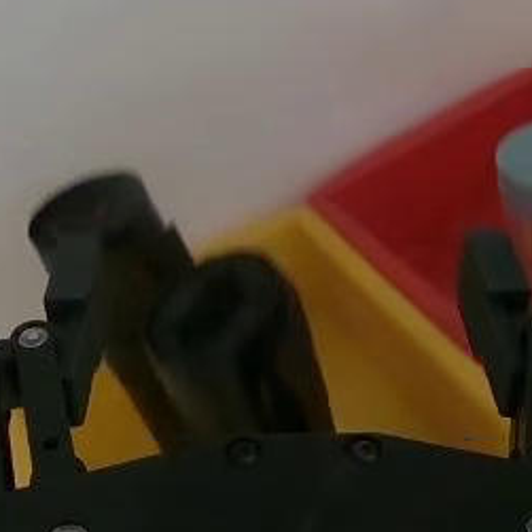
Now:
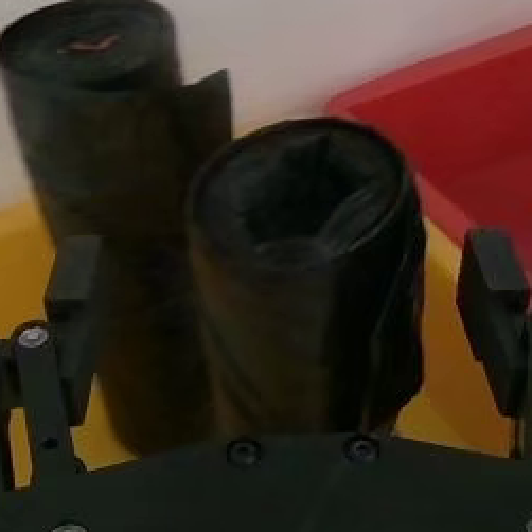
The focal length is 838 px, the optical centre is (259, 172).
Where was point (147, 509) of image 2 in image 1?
on the gripper
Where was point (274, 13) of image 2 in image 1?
[248, 138]
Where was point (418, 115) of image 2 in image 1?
[391, 187]
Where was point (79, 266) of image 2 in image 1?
on the gripper
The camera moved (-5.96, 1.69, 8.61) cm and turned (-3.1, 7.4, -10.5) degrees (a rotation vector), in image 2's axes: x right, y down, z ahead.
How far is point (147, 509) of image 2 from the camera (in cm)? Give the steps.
Same point in image 1: it moves with the camera, so can't triangulate
Depth by eye ≈ 11.3 cm
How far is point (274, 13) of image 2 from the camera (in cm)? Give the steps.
Same point in image 1: (248, 138)
Lens distortion: small
With the camera's turn undone = (248, 138) rotated by (3.1, -7.4, 10.5) degrees = (150, 81)
Shift in x = 150 − 274 = -124 px
Pixels from centre = 150 − 259 = -109 px
Depth = (focal length × move right − pixels from centre × move ahead) ÷ shift = (838 × (-5.96) − (-109) × 8.61) ÷ (-124) = (-4994.48 − (-938.49)) ÷ (-124) = -4055.99 ÷ (-124) = 32.7 cm
